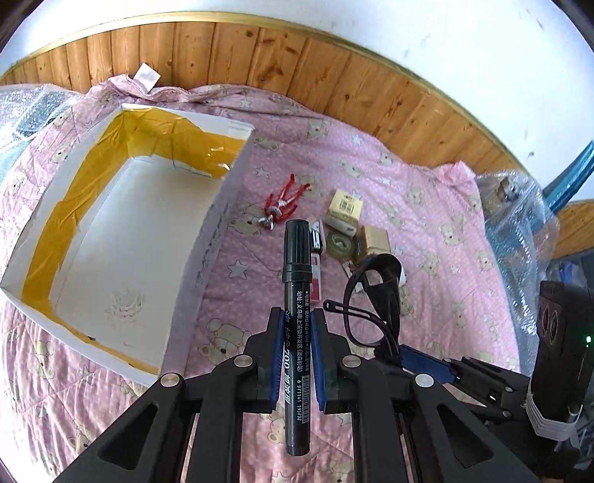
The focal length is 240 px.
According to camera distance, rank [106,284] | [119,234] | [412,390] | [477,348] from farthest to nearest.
[477,348], [119,234], [106,284], [412,390]

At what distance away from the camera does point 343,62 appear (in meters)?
0.38

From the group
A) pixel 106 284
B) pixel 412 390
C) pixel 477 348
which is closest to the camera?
pixel 412 390

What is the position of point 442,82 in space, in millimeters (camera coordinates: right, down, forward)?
(321, -357, 366)

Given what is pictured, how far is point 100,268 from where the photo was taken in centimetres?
24.4

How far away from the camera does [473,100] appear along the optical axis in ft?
1.23

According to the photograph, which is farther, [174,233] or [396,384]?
[174,233]

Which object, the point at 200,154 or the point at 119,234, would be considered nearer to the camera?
the point at 119,234

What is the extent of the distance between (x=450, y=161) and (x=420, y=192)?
16.8cm

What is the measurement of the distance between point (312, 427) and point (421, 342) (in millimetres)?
224

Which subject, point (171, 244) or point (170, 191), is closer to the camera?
point (171, 244)

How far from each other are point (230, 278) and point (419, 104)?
529mm

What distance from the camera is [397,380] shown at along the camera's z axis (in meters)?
0.07

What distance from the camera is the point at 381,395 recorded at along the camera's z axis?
59 mm

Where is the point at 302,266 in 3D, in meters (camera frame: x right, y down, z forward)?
(0.003, 0.013, 0.122)

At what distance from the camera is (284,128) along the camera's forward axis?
0.45 m

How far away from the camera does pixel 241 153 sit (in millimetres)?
249

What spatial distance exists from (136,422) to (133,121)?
15.27 inches

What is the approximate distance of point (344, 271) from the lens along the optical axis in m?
0.35

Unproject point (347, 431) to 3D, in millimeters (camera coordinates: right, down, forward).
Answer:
(68, 251, 239)

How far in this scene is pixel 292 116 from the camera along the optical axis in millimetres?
472

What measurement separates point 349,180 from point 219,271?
0.986 ft

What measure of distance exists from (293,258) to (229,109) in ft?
1.52
